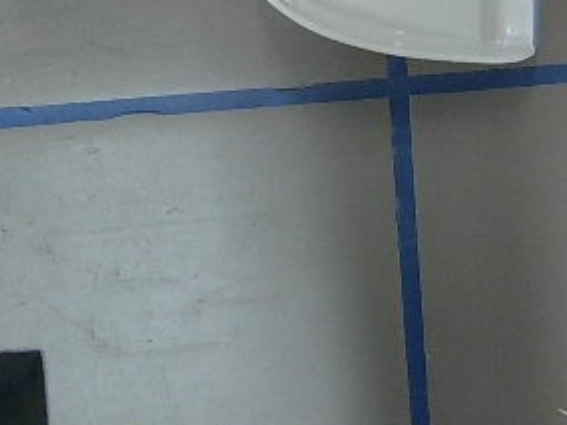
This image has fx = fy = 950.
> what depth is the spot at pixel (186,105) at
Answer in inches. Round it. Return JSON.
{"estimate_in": 19}
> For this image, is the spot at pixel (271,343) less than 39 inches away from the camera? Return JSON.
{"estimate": true}
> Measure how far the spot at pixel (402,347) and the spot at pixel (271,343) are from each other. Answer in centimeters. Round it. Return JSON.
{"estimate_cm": 7}
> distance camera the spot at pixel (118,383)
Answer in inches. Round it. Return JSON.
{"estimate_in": 20}
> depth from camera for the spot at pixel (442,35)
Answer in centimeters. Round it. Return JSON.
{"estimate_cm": 46}
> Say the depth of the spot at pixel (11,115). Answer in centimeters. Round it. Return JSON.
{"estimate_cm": 47}
